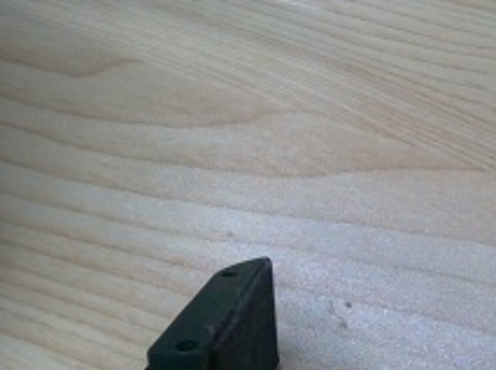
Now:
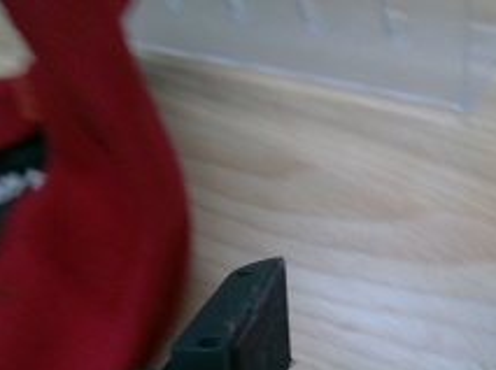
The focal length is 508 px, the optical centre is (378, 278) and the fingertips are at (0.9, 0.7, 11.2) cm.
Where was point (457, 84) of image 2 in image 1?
out of view
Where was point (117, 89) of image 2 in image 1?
out of view
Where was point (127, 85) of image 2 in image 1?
out of view
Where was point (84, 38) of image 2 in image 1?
out of view
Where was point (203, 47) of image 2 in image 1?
out of view
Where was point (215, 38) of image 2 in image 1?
out of view
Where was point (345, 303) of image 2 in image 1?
[172, 232]
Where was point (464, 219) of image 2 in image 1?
[327, 122]
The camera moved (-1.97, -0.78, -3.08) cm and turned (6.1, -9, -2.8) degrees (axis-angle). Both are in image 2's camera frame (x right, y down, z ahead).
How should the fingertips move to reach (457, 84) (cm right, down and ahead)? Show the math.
In image 1: out of view, so can't triangulate
Depth ≈ 19.9 cm
Right of the camera = (x - centre x) · depth / focal length = (457 - 378) · 19.9 / 508 = 3.1 cm
Down from the camera = (y - centre y) · depth / focal length = (84 - 278) · 19.9 / 508 = -7.6 cm
Offset = (right, down, depth) - fingertips = (3.1, -7.6, 19.9) - (0.9, 0.7, 11.2) = (2.2, -8.3, 8.7) cm
If I closed now, would that point be between the fingertips? no
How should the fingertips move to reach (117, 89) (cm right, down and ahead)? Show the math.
In image 1: out of view, so can't triangulate
Depth ≈ 17.4 cm
Right of the camera = (x - centre x) · depth / focal length = (117 - 378) · 17.4 / 508 = -8.9 cm
Down from the camera = (y - centre y) · depth / focal length = (89 - 278) · 17.4 / 508 = -6.5 cm
Offset = (right, down, depth) - fingertips = (-8.9, -6.5, 17.4) - (0.9, 0.7, 11.2) = (-9.8, -7.2, 6.2) cm
If I closed now, would that point be between the fingertips? no
